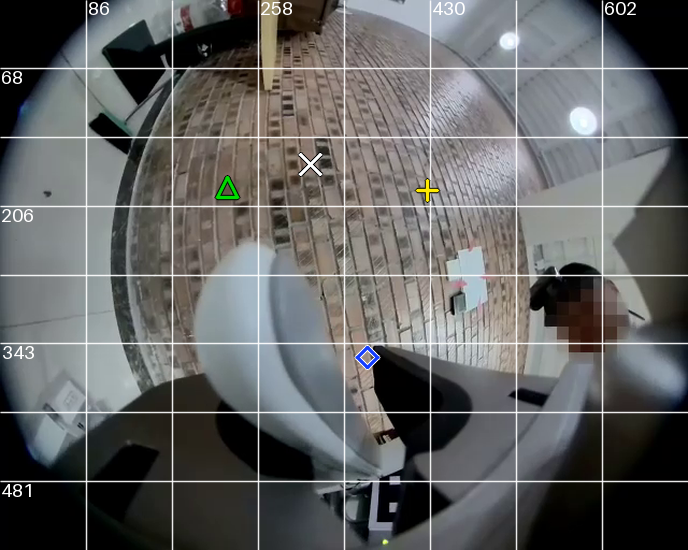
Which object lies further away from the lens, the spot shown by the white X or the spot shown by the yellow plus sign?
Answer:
The spot shown by the yellow plus sign.
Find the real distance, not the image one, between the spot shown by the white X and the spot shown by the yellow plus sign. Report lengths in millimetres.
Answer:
Approx. 498 mm.
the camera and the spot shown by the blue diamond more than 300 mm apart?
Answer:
Yep.
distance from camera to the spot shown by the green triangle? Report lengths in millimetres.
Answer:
Approx. 427 mm.
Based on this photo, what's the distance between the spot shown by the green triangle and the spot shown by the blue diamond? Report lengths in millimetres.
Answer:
Approx. 742 mm.
